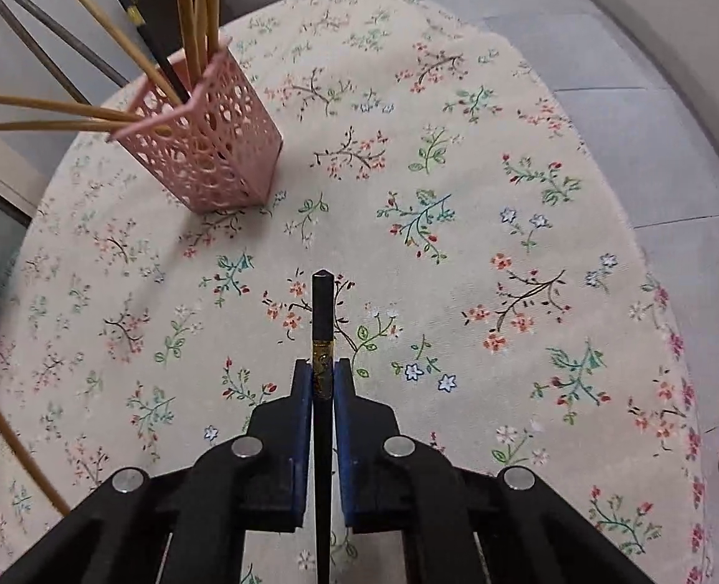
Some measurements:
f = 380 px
[request] For this image, determine the depth of the surface at x=441, y=364. Measure in mm.
[reply] approx. 191 millimeters
[request] Depth estimate for the surface at x=370, y=67, please. Measure in mm.
[reply] approx. 281 millimeters
[request] What's the as-the-crow-flies distance from the surface at x=441, y=364 to the surface at x=26, y=357, in mm?
[reply] approx. 392 millimeters
